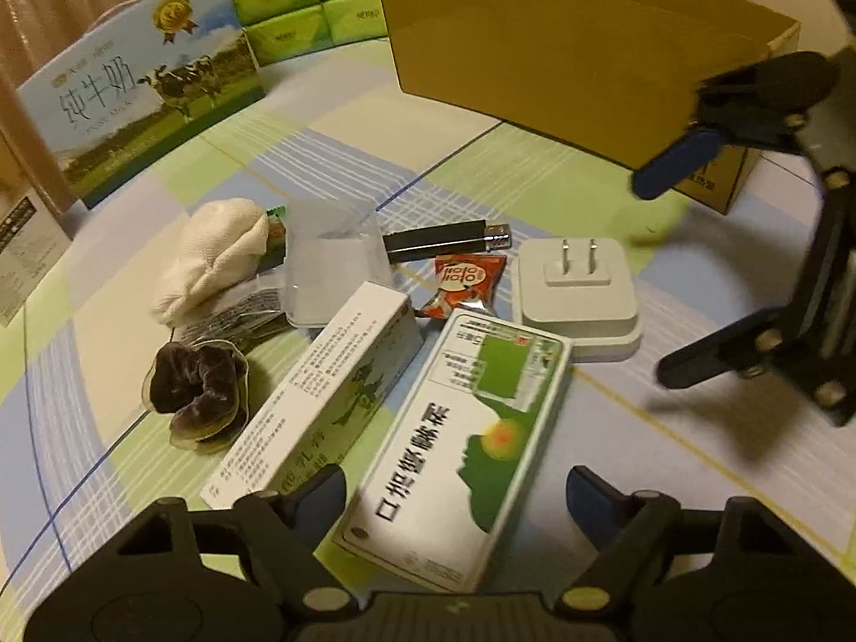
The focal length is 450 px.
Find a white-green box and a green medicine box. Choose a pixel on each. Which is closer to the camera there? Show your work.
White-green box: at (434, 500), depth ≈ 15.6 cm
Green medicine box: at (355, 16), depth ≈ 49.3 cm
Compare the depths: 15.6 < 49.3
Closer: white-green box
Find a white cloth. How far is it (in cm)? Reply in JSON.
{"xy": [223, 243], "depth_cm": 22.6}
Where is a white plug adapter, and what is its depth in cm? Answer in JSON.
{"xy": [573, 288], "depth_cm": 20.6}
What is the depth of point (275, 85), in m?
0.479
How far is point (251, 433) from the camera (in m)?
0.172
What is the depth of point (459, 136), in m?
0.342
